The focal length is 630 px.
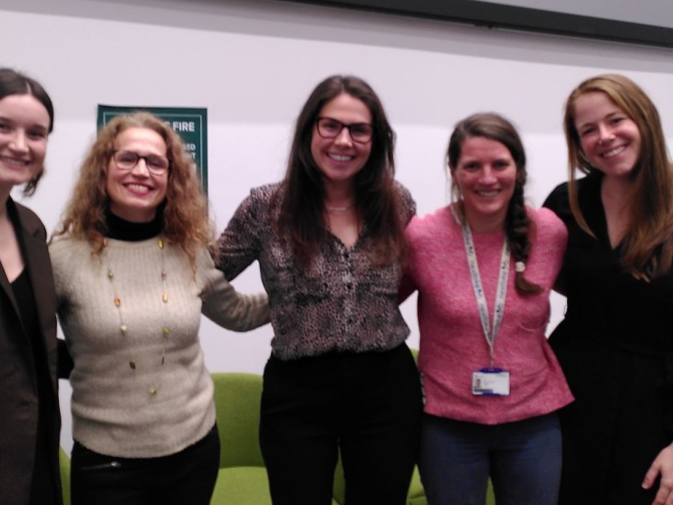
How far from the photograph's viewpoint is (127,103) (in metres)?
2.38

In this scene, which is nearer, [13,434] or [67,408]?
[13,434]

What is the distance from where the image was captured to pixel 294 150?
5.51ft

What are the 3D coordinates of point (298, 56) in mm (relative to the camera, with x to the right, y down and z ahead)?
(-170, -868, 2784)

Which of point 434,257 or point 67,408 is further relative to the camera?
point 67,408

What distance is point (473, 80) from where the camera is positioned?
3.38 meters

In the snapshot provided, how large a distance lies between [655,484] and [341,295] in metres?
0.99

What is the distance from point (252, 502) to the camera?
2.16 meters

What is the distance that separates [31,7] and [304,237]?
4.56 ft

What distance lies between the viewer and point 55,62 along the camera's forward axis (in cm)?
221

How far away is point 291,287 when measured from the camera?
5.38 feet

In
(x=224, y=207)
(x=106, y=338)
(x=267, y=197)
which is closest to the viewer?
(x=106, y=338)

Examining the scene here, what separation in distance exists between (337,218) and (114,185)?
580 mm

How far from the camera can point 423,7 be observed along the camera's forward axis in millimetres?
3024

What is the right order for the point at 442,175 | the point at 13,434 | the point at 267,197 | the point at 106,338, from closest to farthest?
the point at 13,434, the point at 106,338, the point at 267,197, the point at 442,175

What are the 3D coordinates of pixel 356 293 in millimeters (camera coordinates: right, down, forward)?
(49, 104, 1638)

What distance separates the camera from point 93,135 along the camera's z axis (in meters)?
2.30

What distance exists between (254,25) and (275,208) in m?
1.28

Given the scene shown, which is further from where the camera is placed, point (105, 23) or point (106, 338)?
point (105, 23)

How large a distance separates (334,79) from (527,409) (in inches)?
39.3

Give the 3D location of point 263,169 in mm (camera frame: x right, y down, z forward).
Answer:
(-325, -367, 2765)

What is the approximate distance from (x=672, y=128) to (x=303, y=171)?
145 inches

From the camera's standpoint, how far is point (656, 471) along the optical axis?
69.6 inches
